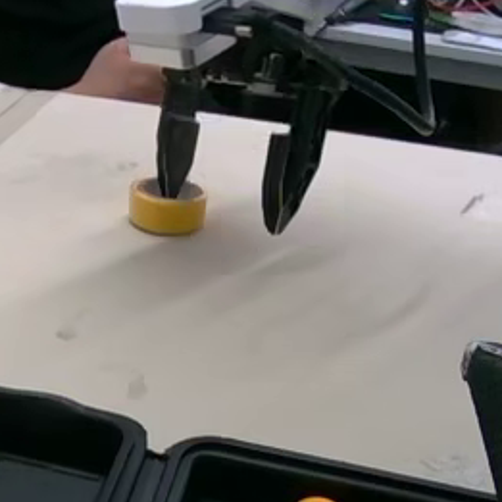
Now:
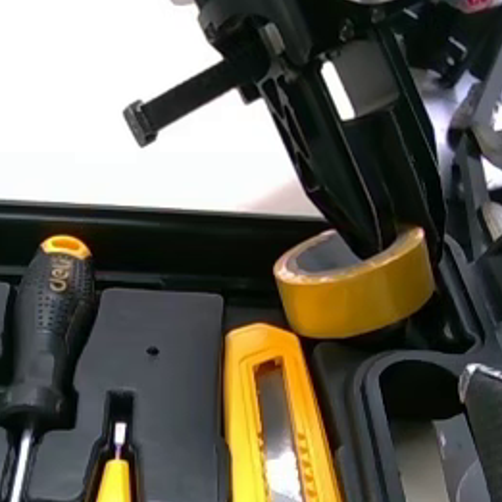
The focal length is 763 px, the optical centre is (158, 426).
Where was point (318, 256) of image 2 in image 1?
out of view
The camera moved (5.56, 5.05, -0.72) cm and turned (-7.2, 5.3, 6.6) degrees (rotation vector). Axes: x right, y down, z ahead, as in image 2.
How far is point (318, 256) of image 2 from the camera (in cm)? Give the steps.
Match in image 1: out of view, so can't triangulate
Depth ≈ 23.7 cm
